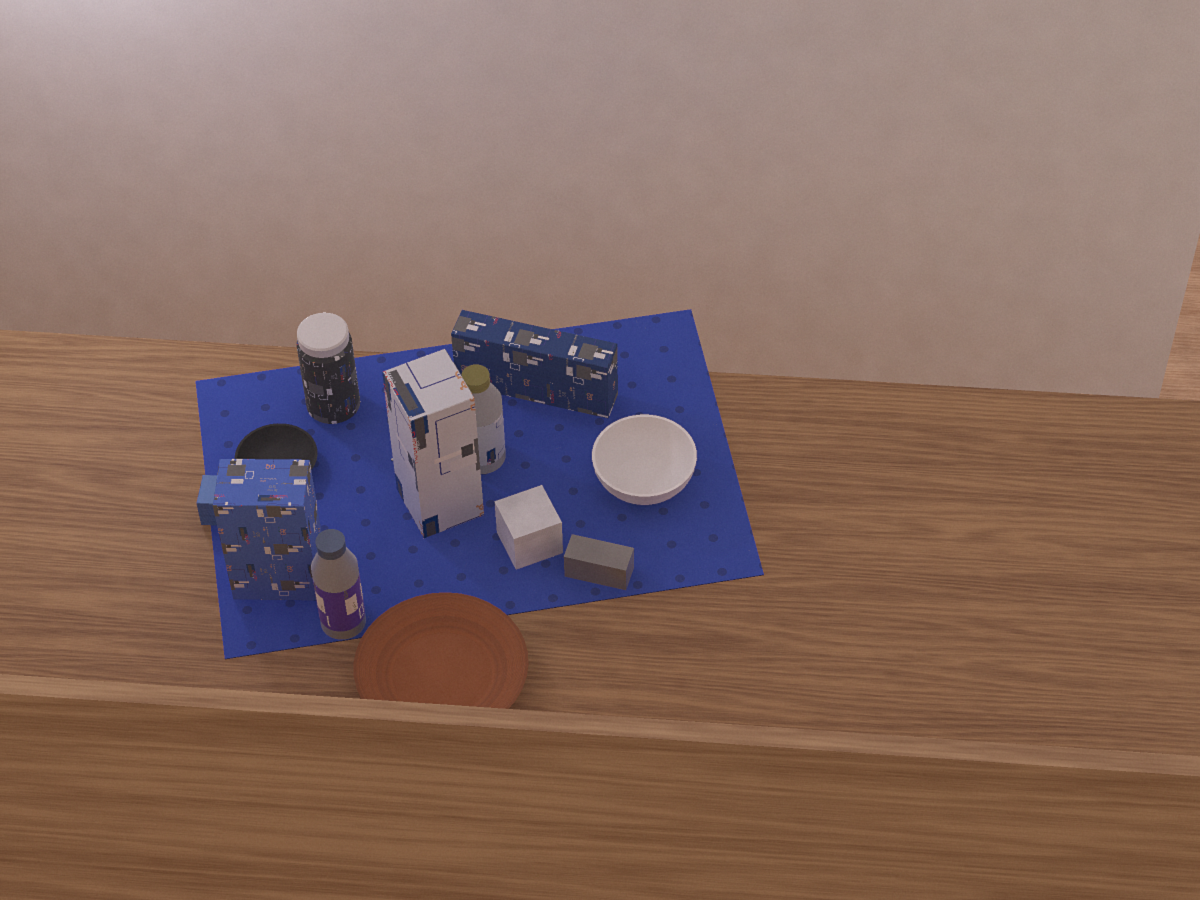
Distance of the block @ x=599, y=562 relative to the jar @ x=328, y=368?
a) 37 cm
b) 21 cm
a) 37 cm
What's the spatial distance between the plate @ x=442, y=653 and the box @ x=434, y=442?
a) 22 cm
b) 33 cm
a) 22 cm
Say how much deeper the spot at pixel x=1090, y=316 sits than the block @ x=599, y=562.
a) 28 cm
b) 56 cm
b) 56 cm
Estimate depth: the spot at pixel x=1089, y=267.
a) 316 cm
b) 789 cm
c) 499 cm
d) 1248 cm
a) 316 cm
Estimate depth: the box @ x=434, y=442.
a) 261 cm
b) 378 cm
c) 546 cm
d) 789 cm
a) 261 cm
